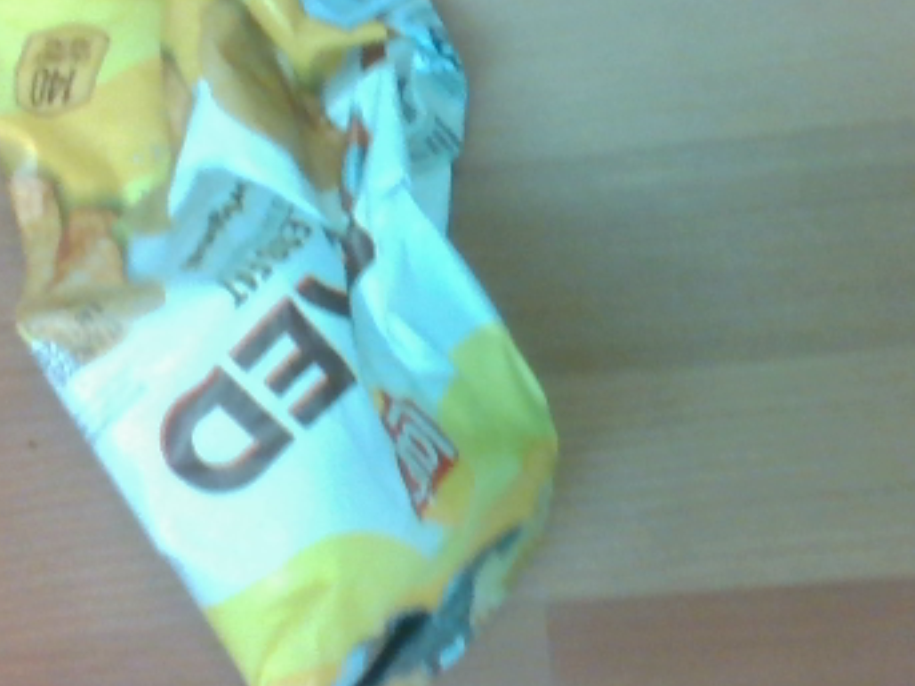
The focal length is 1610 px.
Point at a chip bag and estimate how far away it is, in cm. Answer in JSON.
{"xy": [228, 92], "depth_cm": 26.1}
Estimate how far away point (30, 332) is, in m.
0.297
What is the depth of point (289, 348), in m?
0.297
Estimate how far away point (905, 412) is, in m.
0.310
